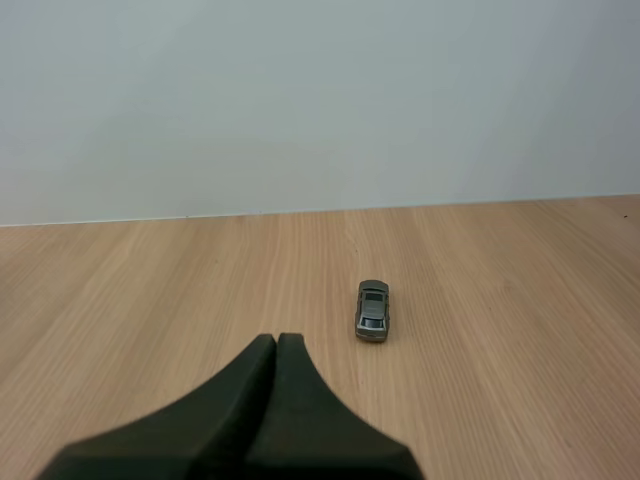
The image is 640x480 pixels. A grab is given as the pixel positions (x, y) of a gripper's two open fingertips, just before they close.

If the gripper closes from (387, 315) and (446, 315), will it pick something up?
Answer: No

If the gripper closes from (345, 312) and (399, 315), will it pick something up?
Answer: Yes

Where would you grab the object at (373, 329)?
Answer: [[344, 311], [401, 314]]

